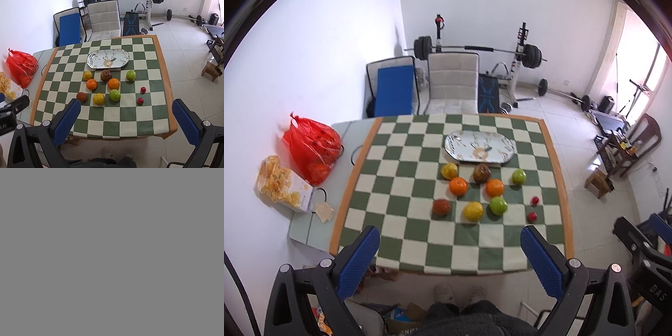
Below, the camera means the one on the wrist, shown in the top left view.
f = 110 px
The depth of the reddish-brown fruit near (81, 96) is 528 mm.
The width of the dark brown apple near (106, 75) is 66 mm.
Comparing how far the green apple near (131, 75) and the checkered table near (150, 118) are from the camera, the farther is the green apple.
